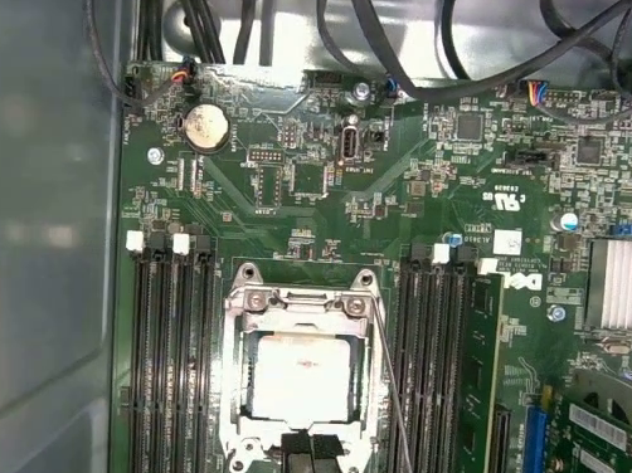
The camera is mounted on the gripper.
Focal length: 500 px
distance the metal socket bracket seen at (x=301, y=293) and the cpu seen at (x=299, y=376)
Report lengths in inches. 1.5
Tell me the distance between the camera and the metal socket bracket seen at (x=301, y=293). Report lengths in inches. 9.2
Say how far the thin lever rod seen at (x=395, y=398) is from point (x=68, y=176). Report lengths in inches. 6.9
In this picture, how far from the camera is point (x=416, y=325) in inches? 9.5
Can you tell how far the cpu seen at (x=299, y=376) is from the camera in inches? 9.1
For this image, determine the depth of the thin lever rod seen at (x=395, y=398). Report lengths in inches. 9.4
